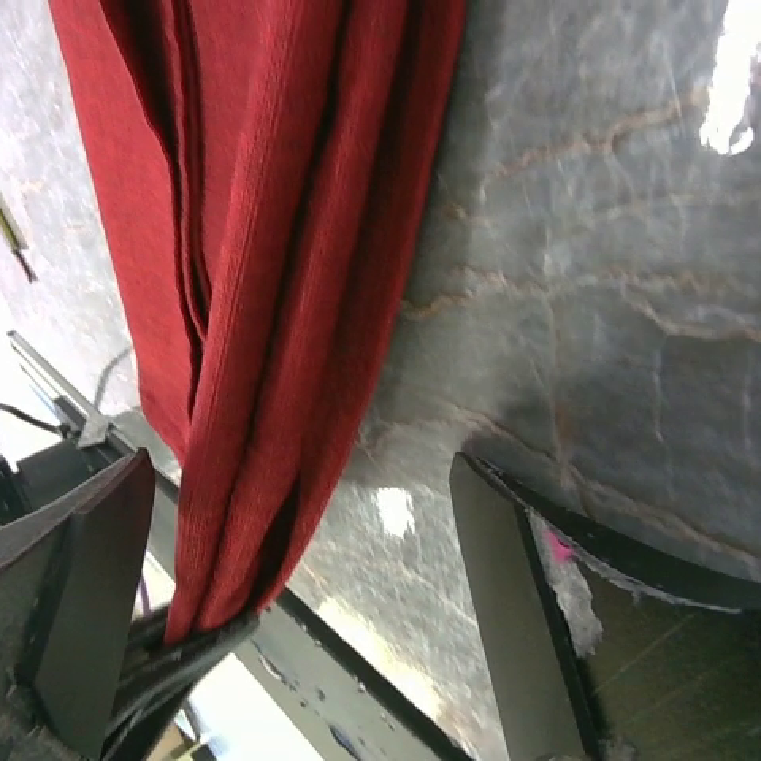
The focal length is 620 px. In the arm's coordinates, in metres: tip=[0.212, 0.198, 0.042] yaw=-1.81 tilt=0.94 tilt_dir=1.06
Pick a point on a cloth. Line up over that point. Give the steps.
Cloth: at (259, 133)
Spot straight below the gripper: (302, 468)
Gap right in the picture ≈ -0.009 m
Gap up in the picture ≈ 0.076 m
Picture right, in the arm's axes = (cos(yaw), sin(yaw)) = (cos(-1.81), sin(-1.81)) = (-0.237, -0.972)
Picture up, in the arm's axes = (-sin(yaw), cos(yaw)) = (0.972, -0.237)
Move = gap right × picture right + gap up × picture up = -0.009 × (-0.237, -0.972) + 0.076 × (0.972, -0.237) = (0.076, -0.009) m
Goal = tip + move = (0.212, 0.198) + (0.076, -0.009) = (0.288, 0.189) m
Length of the move = √(0.076² + (-0.009)²) = 0.077 m
Lined up to begin with (within 0.02 m)? 0.077 ≥ 0.02, so no
